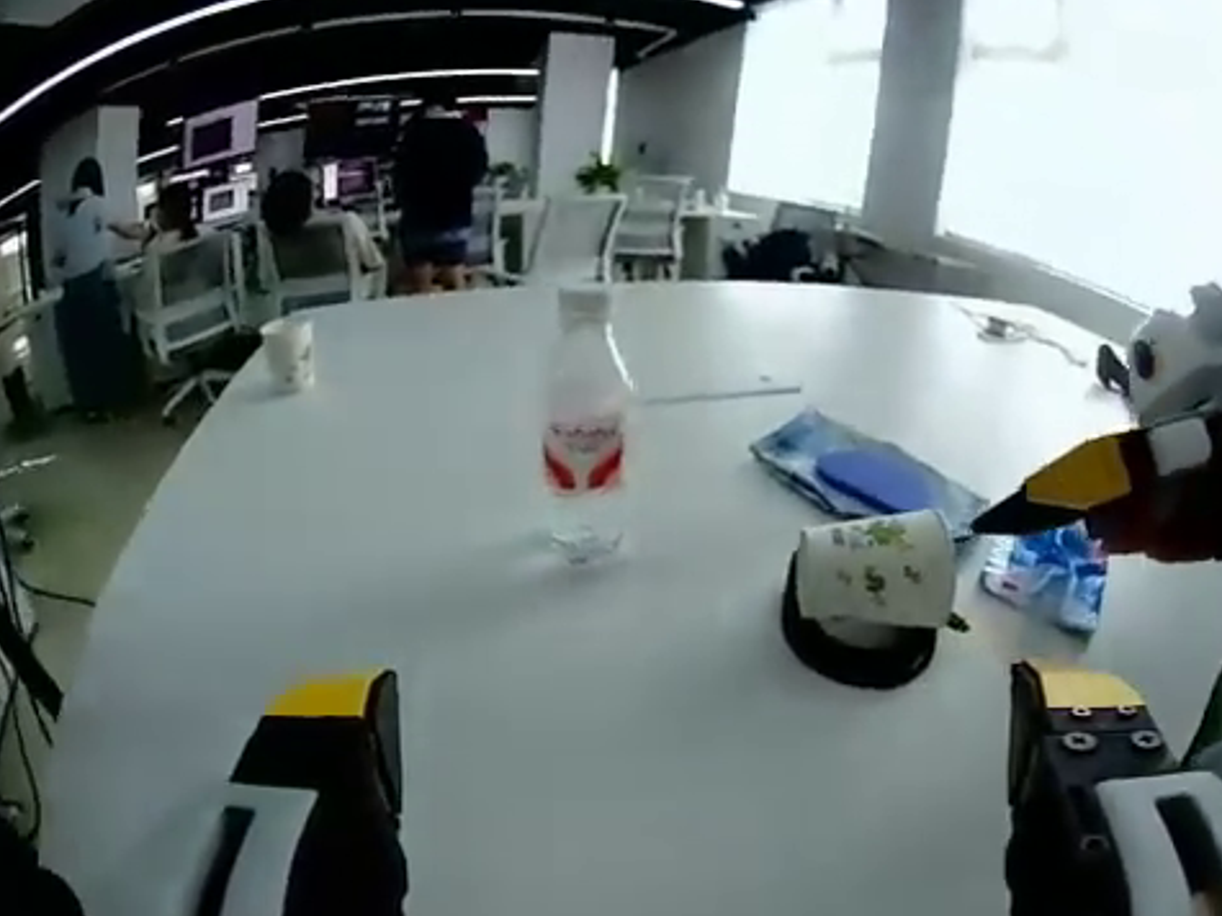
[request] If a fog effect that thickens with distance were added to this image, which of the bottle at 587,394 or the white paper cup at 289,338 would stay more clearly visible? Answer in JSON.
[reply] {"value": "the bottle"}
[request] Suppose a cable pulls the bottle at 587,394 and the white paper cup toward the lens at the same speed. Does the bottle at 587,394 arrive first? Answer in JSON.
[reply] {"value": "yes"}
[request] If the photo were cut along a vertical line running between the white paper cup and the bottle at 587,394, which piece would hold the white paper cup, the right or left one? Answer in JSON.
[reply] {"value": "left"}
[request] If a sheet slid horizontally across the camera's lens and covered the white paper cup before the bottle at 587,394, which side did it come in from, left or right? Answer in JSON.
[reply] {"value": "left"}
